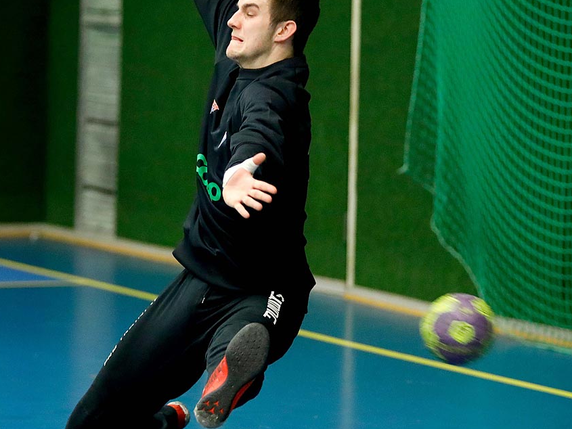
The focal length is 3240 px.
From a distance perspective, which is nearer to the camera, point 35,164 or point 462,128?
point 462,128

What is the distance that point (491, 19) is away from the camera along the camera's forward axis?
2141cm

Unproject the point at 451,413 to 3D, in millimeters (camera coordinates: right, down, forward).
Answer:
(867, 1046, 17019)

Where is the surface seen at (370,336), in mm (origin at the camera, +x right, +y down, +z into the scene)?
(560, 808, 21438)

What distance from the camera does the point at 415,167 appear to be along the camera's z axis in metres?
22.9

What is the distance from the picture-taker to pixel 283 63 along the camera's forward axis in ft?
41.3

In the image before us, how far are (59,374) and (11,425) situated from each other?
2586 mm

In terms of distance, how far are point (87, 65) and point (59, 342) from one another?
33.1ft

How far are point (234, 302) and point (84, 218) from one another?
1783cm

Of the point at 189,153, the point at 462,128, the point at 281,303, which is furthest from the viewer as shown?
the point at 189,153

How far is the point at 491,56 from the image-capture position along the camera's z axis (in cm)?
2141

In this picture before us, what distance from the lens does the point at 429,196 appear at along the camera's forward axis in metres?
23.1

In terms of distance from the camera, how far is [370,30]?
24.1m

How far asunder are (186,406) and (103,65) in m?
13.2

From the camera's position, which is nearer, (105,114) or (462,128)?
(462,128)

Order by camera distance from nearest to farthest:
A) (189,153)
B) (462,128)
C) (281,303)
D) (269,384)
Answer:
(281,303), (269,384), (462,128), (189,153)

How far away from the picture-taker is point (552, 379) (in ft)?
62.2

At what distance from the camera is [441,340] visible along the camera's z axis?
14067 millimetres

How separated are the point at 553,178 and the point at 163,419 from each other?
7.86m

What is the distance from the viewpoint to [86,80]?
30295 mm

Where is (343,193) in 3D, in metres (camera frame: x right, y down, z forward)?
(0.44, -0.16, 24.94)

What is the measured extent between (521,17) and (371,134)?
10.2 feet

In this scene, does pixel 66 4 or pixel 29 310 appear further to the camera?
pixel 66 4
